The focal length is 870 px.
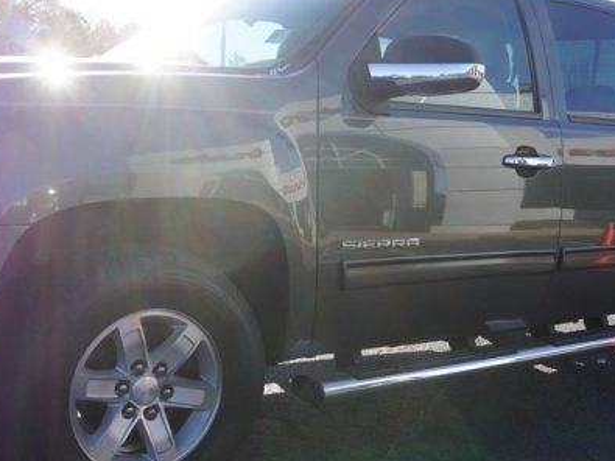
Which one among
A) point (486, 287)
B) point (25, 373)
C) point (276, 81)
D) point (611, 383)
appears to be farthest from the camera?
point (611, 383)

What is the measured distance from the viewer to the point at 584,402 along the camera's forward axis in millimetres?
4673

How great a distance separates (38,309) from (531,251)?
7.28 ft

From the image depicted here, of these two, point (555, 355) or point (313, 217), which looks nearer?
point (313, 217)

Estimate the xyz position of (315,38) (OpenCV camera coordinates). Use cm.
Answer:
(3, -71, 327)

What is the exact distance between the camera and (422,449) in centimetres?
374

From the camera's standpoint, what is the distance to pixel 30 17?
58.6 metres

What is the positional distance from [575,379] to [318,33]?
293 centimetres

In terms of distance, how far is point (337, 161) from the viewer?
10.3 feet

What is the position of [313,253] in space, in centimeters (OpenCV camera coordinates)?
(2, 8, 310)

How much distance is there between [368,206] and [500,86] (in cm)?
103

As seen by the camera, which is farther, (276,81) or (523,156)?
(523,156)

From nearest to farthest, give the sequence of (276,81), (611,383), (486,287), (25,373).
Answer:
(25,373)
(276,81)
(486,287)
(611,383)

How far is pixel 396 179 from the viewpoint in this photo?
3.29 meters

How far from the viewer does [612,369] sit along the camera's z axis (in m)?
5.52

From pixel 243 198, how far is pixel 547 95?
1772mm

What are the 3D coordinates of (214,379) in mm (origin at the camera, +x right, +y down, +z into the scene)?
(-315, 501, 2902)

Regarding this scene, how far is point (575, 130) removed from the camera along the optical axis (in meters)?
4.06

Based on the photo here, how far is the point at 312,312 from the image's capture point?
317 cm

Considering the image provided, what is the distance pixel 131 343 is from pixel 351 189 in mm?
976

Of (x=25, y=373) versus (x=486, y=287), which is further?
(x=486, y=287)

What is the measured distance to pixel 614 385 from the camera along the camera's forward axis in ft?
16.8

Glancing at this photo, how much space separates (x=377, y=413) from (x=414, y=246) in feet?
3.86
